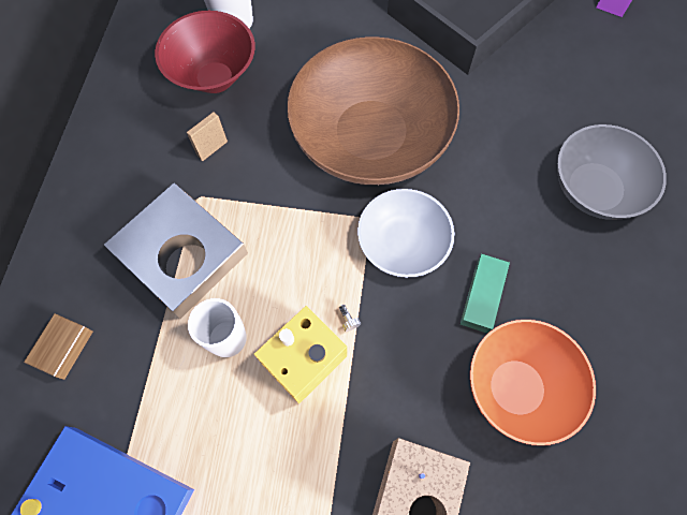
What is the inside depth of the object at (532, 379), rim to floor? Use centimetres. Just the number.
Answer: 5.0
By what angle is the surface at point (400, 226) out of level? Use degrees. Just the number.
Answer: 0
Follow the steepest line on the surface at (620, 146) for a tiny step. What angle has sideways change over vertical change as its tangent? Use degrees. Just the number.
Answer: 29
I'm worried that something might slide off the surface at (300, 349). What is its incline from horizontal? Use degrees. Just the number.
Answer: 0
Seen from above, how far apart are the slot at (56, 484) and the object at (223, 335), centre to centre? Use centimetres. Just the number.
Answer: 20.5
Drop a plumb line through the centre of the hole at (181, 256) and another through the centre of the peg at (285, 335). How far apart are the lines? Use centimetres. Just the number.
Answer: 15.4
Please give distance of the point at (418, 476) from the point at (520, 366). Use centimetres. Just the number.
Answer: 16.8
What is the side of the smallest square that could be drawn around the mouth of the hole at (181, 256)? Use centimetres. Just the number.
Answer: 5.1
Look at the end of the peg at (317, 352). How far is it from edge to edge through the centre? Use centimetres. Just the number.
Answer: 1.6
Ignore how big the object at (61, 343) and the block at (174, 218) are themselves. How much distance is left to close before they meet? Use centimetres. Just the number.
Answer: 7.2
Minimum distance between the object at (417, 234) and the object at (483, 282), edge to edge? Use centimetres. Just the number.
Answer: 3.4
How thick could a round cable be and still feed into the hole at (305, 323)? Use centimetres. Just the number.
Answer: 1.1
